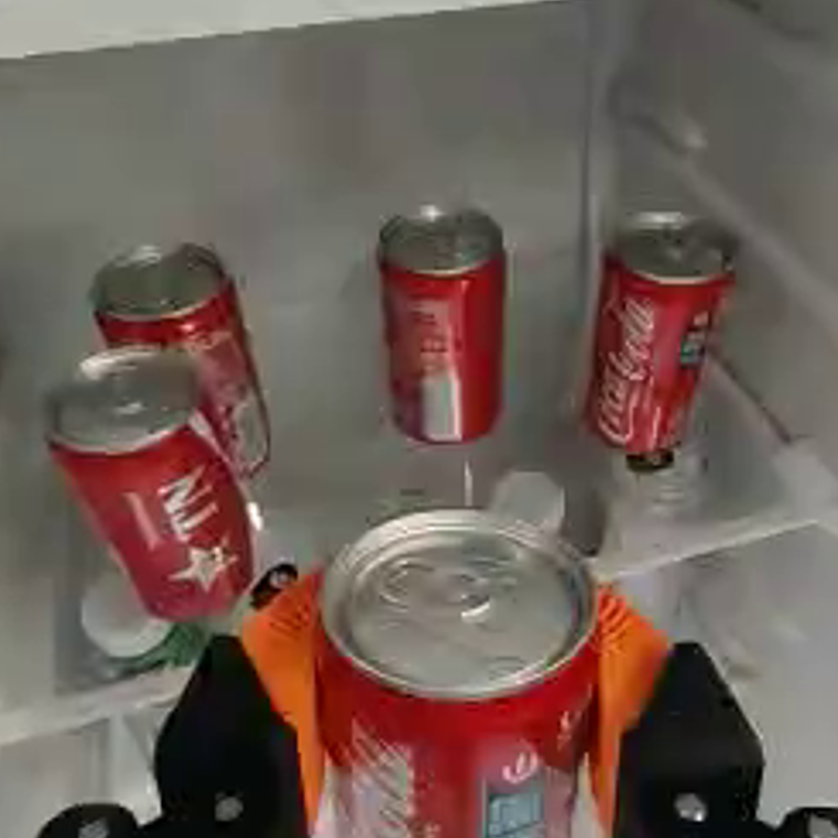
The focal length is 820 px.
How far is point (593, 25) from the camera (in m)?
0.455
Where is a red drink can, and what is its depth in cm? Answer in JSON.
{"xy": [439, 251], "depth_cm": 38.6}
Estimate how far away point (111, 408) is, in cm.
28.5
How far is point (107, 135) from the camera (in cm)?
41.9
